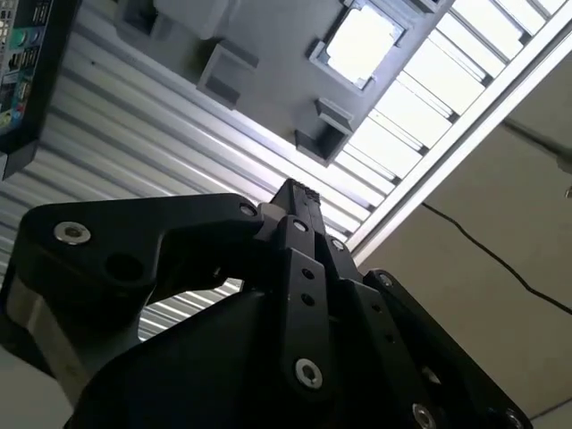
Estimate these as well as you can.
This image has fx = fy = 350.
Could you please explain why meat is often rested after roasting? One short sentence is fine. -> Resting helps the meat hold on to its juices when it is sliced.
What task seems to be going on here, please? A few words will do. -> Possibly computer hardware assembly or handling
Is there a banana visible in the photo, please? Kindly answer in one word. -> No
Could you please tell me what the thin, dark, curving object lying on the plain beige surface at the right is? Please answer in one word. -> Cable
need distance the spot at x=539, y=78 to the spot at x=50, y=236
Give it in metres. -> 0.384 m or so.
